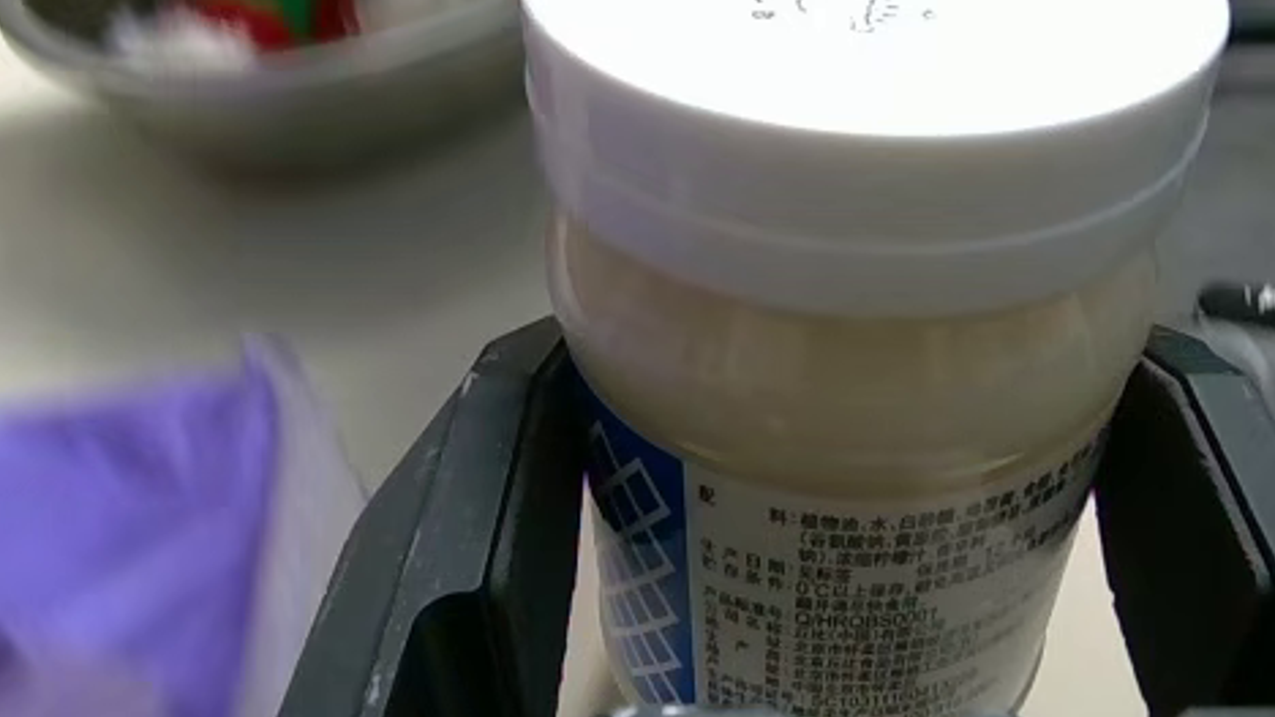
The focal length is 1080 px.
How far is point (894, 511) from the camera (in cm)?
7.8
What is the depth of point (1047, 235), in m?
0.07
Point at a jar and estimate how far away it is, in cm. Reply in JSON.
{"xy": [867, 99], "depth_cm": 6.5}
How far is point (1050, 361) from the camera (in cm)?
7.4
